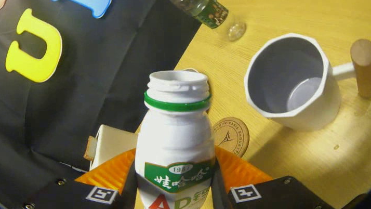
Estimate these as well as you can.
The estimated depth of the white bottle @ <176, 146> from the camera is 3.8 in.
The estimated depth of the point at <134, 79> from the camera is 25.9 in.
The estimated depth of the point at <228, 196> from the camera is 3.0 in.
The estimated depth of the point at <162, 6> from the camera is 21.7 in.
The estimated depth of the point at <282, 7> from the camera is 9.7 in.
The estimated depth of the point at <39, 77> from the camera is 20.8 in.
